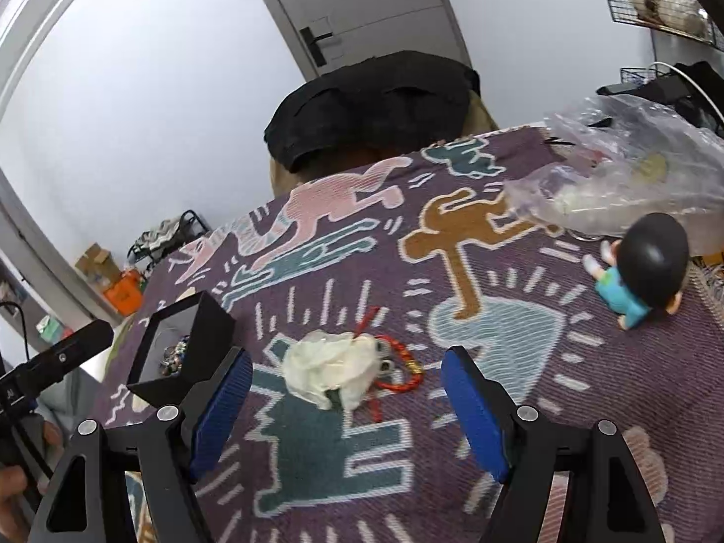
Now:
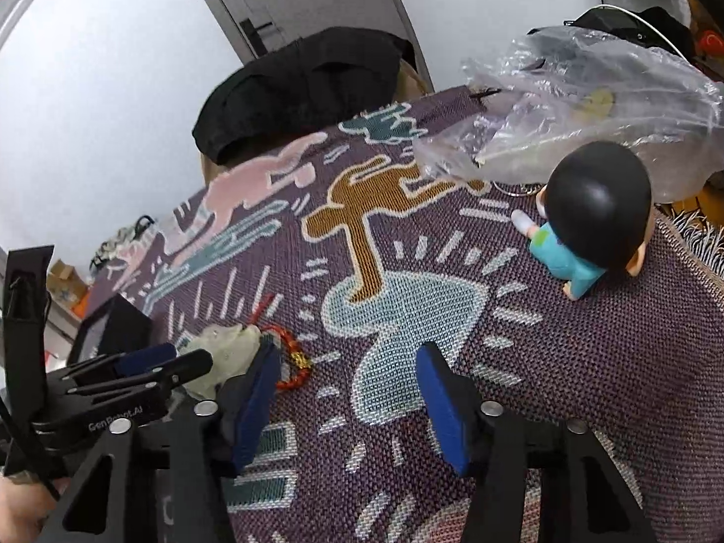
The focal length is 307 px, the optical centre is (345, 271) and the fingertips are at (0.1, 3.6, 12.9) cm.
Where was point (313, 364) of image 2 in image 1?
[424, 370]
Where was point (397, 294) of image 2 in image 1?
[494, 315]
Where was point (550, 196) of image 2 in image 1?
[620, 252]
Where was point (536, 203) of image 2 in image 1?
[601, 249]
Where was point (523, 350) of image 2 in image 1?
[590, 365]
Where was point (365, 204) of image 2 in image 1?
[459, 234]
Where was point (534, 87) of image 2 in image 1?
[604, 147]
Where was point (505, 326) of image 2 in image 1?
[576, 346]
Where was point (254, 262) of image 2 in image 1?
[352, 275]
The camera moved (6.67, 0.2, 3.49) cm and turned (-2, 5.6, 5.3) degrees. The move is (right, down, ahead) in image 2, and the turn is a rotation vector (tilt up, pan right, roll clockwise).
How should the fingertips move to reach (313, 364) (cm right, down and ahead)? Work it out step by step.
Match in image 1: (424, 370)
Lens distortion: too large to triangulate
Depth by eye ~ 19.6 cm
Right of the camera ~ -2.1 cm
Down from the camera ~ 6.2 cm
From the fingertips = (right, down, depth) - fingertips = (-2.1, 6.2, 19.6) - (0.1, 3.6, 12.9) = (-2.2, 2.6, 6.7) cm
Would the fingertips close on that exact spot? no
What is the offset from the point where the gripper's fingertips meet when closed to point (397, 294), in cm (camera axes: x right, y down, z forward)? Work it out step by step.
Match in image 1: (494, 315)
Lens distortion: too large to triangulate
Depth by eye ~ 20.5 cm
Right of the camera = (x - centre x) * depth / focal length = (397 - 345) * 20.5 / 307 = 3.5 cm
Down from the camera = (y - centre y) * depth / focal length = (294 - 271) * 20.5 / 307 = 1.5 cm
From the fingertips = (right, down, depth) - fingertips = (3.5, 1.5, 20.5) - (0.1, 3.6, 12.9) = (3.4, -2.1, 7.6) cm
Would the fingertips close on that exact spot? no
